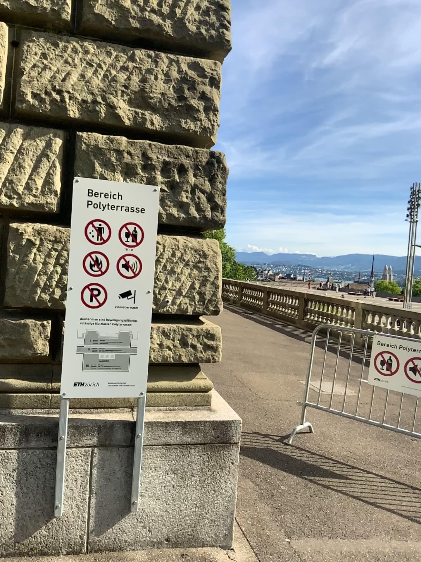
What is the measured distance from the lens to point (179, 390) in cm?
270

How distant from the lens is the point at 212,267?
2.81 meters

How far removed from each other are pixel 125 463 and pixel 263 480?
1.40m

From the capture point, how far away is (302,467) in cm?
379

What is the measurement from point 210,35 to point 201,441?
2.27 metres

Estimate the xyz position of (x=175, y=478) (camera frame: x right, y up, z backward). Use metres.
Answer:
(-0.19, -1.11, -2.55)

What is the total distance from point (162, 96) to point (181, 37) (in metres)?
0.36

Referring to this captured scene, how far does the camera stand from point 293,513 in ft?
10.0

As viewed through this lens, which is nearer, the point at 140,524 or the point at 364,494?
the point at 140,524

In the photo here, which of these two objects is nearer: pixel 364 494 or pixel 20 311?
pixel 20 311

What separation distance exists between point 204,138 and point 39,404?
169 centimetres

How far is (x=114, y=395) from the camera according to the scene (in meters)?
2.37

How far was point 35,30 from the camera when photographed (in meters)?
2.48

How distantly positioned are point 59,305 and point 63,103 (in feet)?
3.52

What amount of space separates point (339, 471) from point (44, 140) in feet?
10.7

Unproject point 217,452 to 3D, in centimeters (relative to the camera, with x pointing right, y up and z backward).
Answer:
(4, -98, -260)

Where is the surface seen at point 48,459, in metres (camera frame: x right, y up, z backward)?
(-0.83, -0.94, -2.40)

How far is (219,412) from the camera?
2.65 metres

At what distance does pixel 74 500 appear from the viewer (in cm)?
241

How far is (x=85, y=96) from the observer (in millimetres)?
2500
